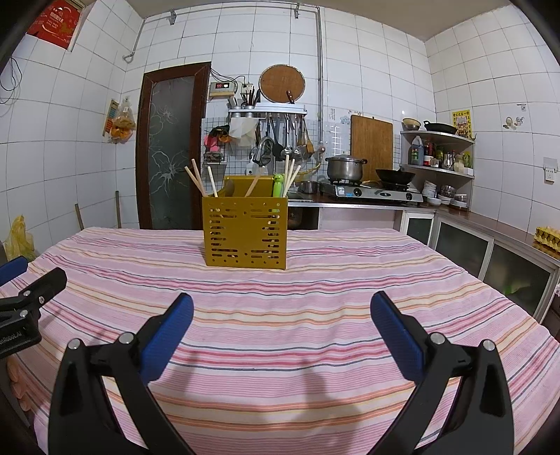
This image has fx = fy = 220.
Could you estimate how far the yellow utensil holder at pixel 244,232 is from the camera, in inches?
Seen from the camera, the yellow utensil holder at pixel 244,232 lies at a depth of 14.8 inches.

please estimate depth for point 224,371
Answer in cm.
The z-distance from the camera to point 224,371 is 16.6 centimetres.

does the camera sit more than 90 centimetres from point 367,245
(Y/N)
N

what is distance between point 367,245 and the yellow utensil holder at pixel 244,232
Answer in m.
Straight-line distance, point 367,245 to the yellow utensil holder at pixel 244,232: 0.296 metres.

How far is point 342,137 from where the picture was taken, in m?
From where the picture was taken, point 342,137 is about 1.624 metres away.

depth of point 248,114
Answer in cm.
The distance from the camera to point 248,114 is 143.9 centimetres.

